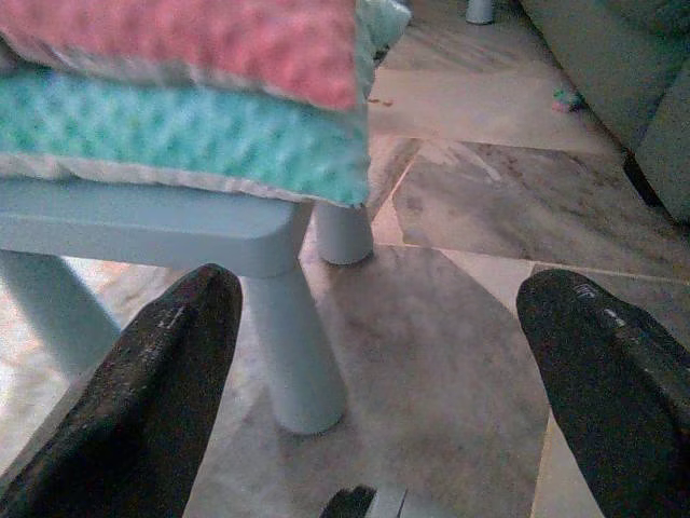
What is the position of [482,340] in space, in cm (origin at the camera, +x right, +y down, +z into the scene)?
(18.6, 11.6, 62.0)

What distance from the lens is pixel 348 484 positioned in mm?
483

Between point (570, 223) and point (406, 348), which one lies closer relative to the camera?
point (406, 348)

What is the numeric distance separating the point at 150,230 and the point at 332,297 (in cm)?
39.2

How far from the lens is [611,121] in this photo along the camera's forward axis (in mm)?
816

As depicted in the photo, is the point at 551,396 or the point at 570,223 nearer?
the point at 551,396

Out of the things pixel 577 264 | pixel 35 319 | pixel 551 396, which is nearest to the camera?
pixel 551 396

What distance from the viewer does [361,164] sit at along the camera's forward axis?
0.920 feet

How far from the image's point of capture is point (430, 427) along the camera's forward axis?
0.530 m

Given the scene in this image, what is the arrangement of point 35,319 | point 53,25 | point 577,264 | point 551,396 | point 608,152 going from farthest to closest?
point 608,152
point 577,264
point 35,319
point 53,25
point 551,396

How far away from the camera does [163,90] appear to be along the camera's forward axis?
283 mm

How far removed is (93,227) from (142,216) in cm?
4.2

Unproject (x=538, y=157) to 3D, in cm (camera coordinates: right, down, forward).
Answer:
(38.2, -20.3, 89.1)

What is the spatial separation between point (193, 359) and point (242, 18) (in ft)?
0.711

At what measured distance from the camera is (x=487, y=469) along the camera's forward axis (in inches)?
19.57

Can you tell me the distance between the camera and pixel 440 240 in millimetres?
762

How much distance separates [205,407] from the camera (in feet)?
0.256

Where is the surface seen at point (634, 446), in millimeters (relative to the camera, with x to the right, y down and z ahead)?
(42, 28, 66)

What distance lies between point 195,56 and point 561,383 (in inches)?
9.66

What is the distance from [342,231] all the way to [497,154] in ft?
1.365

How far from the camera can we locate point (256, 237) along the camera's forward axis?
0.993ft

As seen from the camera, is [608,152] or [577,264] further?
[608,152]

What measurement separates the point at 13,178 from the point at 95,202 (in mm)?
76
